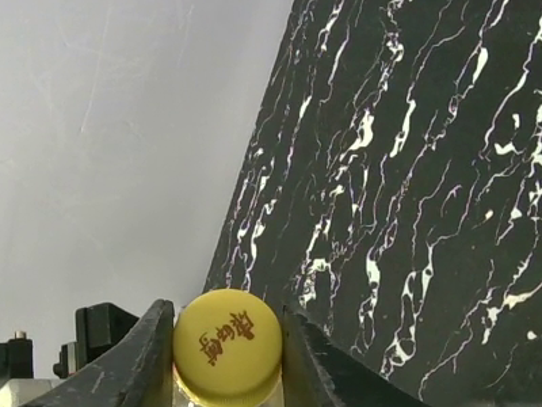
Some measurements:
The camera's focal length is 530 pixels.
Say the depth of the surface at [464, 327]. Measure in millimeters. about 387 mm
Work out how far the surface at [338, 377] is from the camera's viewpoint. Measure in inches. about 3.5 in
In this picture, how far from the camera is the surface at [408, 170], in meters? about 0.470 m
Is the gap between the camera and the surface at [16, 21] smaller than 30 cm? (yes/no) no
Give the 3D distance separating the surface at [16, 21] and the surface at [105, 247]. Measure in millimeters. about 309 mm
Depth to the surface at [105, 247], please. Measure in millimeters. about 745 mm
